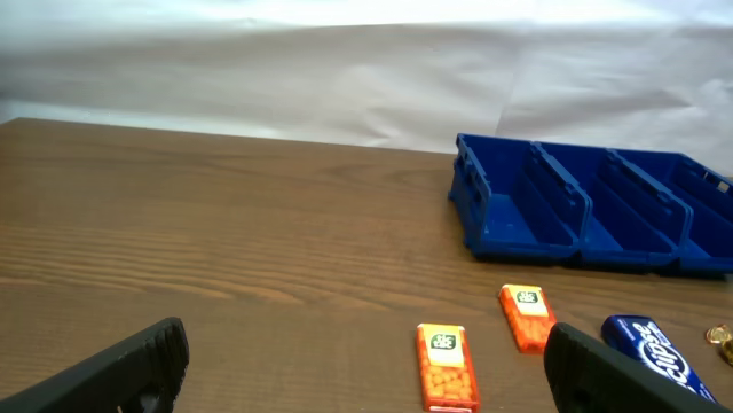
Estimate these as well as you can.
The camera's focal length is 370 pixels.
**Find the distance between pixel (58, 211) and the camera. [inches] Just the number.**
16.0

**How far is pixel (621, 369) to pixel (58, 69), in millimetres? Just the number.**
771

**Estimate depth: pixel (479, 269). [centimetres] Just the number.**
38.2

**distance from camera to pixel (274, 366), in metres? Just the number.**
0.272

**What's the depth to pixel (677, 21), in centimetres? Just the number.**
49.6

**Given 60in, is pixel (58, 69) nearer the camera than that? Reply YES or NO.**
YES

